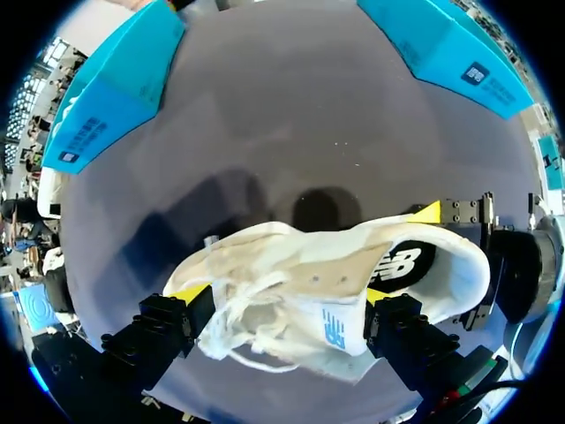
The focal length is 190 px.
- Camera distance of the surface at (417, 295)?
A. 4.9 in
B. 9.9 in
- A
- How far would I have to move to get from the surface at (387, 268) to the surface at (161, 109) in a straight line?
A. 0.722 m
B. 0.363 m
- B
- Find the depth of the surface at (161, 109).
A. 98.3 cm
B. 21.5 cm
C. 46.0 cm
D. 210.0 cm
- B
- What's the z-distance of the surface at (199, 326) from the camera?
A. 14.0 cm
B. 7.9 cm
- B
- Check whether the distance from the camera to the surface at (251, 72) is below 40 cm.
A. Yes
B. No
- A
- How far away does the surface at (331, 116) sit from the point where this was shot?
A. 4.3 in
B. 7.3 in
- B
